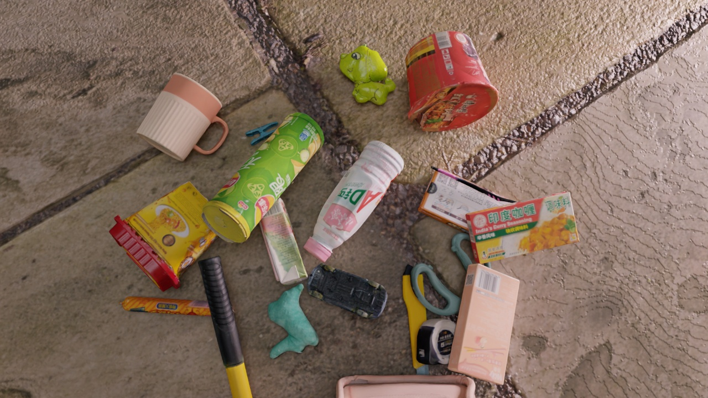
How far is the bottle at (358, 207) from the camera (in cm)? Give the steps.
Edges: (391, 147), (313, 255)
True span ≈ 20.2 cm
Span in pixels = √((391 − 313)² + (255 − 147)²) = 133 px
Focal length ≈ 510 px
Depth = focal length × true span / span in pixels = 510 × 20.2 / 133 = 77.5 cm
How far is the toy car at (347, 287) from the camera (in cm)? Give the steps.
Edges: (309, 276), (385, 306)
True span ≈ 12.1 cm
Span in pixels = √((385 − 309)² + (306 − 276)²) = 82 px
Depth = focal length × true span / span in pixels = 510 × 12.1 / 82 = 75.3 cm
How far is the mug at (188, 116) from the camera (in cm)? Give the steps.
Edges: (154, 101), (222, 143)
True span ≈ 12.1 cm
Span in pixels = √((222 − 154)² + (143 − 101)²) = 80 px
Depth = focal length × true span / span in pixels = 510 × 12.1 / 80 = 77.1 cm
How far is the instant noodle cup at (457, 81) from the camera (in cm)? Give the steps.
Edges: (449, 30), (449, 130)
True span ≈ 15.5 cm
Span in pixels = 130 − 30 = 100 px
Depth = focal length × true span / span in pixels = 510 × 15.5 / 100 = 79.0 cm
